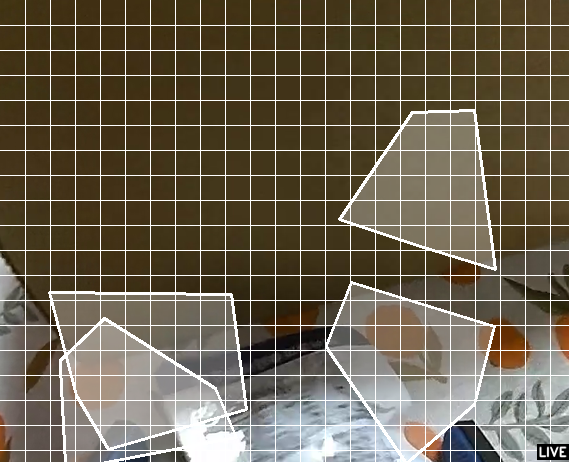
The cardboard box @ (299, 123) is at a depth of 9.3 cm.
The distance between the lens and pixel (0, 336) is 13.9 cm.
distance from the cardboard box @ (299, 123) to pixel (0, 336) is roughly 13.6 cm
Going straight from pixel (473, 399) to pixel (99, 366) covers 12.1 cm.
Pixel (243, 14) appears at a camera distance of 7.2 cm.
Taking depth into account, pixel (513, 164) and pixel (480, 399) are 7.5 cm apart.
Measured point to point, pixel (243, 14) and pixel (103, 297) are 8.1 cm apart.
